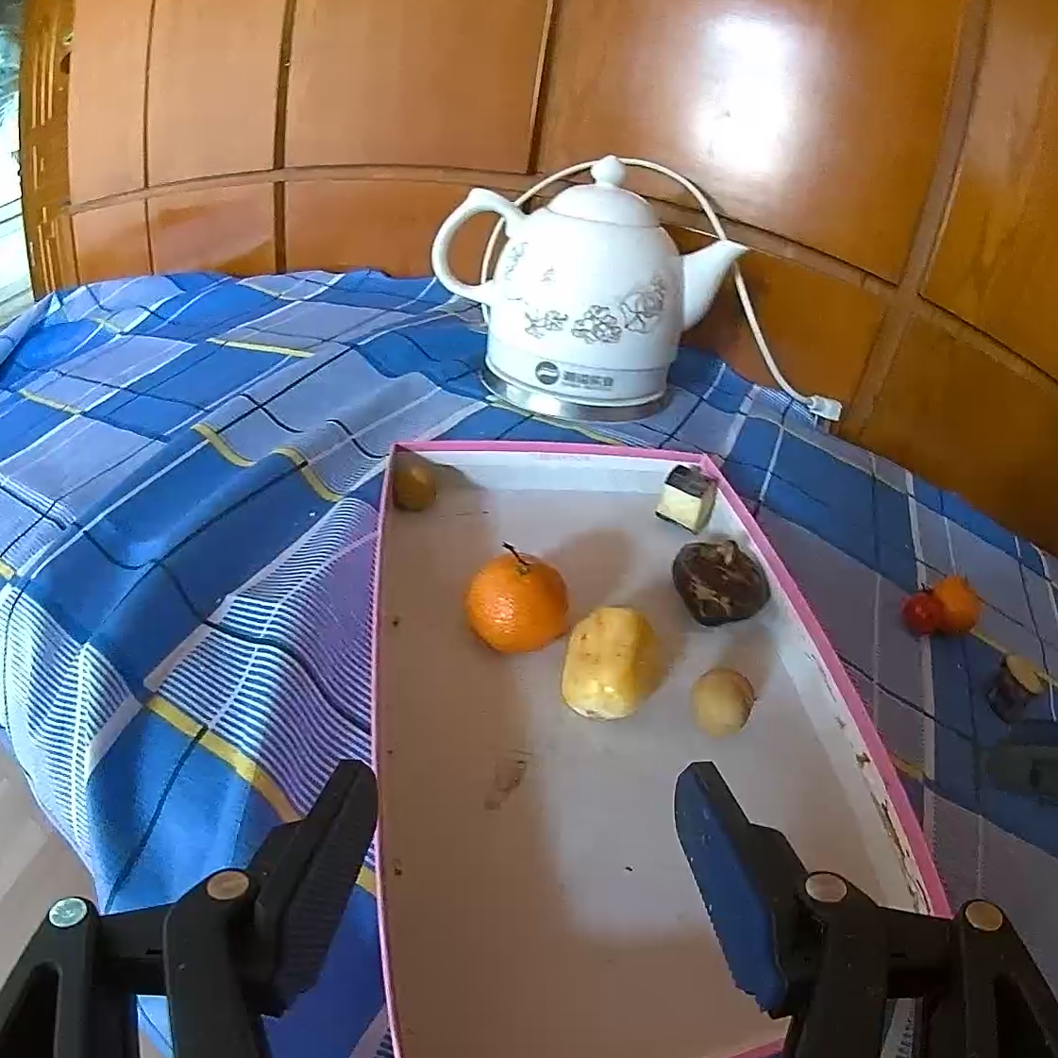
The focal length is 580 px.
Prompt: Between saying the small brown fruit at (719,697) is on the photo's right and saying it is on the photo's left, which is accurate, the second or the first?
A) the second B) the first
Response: B

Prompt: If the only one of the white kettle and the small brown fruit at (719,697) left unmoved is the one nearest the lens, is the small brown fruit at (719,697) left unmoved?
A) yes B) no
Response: A

